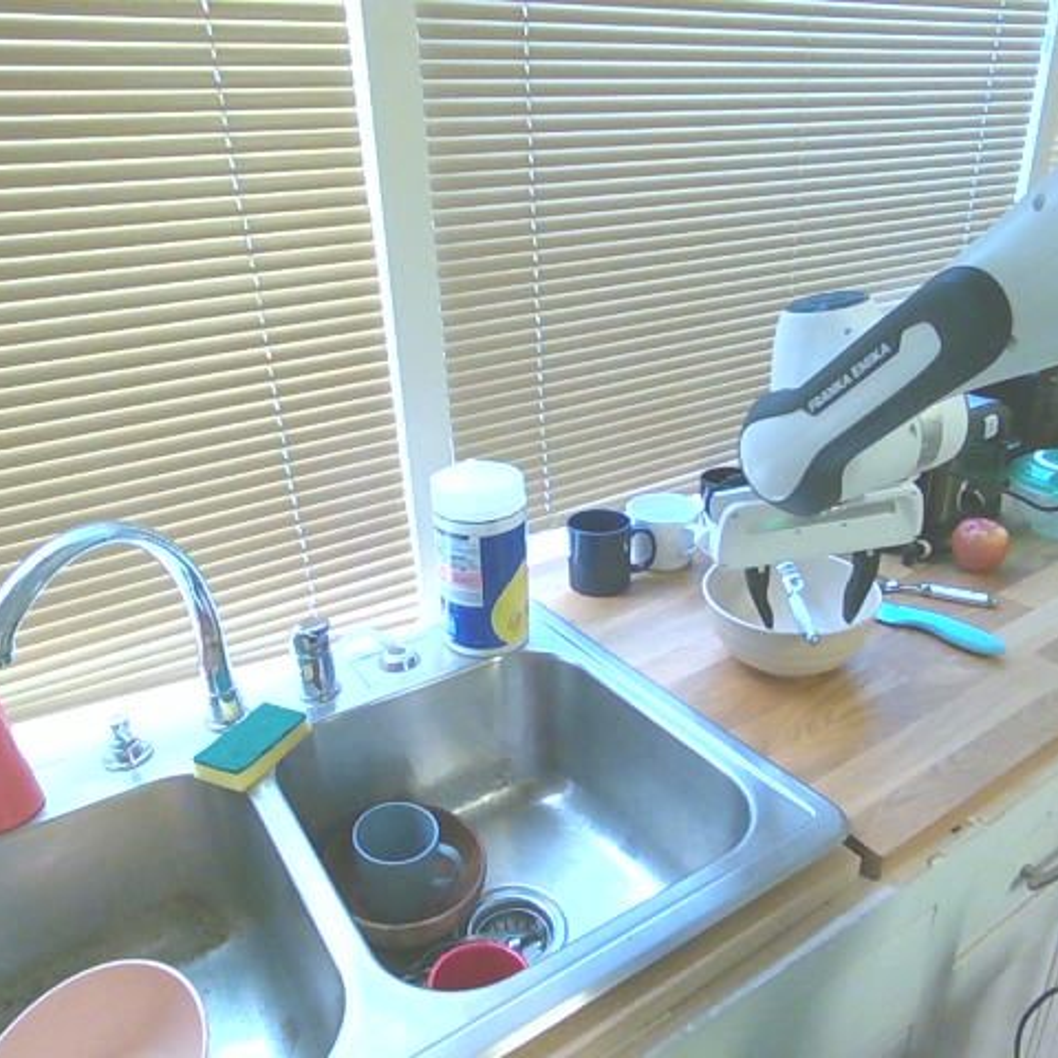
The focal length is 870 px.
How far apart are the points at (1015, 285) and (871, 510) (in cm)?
36.8
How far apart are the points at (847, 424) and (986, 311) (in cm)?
11.8
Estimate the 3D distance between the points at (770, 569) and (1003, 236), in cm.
42.4
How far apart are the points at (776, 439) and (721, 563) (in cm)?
22.6
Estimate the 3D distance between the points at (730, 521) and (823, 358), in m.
0.175
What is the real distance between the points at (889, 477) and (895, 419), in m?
0.119
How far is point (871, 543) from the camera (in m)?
0.834
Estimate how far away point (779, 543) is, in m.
0.829
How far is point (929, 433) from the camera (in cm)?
64.8
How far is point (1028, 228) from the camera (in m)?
0.469
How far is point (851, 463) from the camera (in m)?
0.615
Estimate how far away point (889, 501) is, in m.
0.814
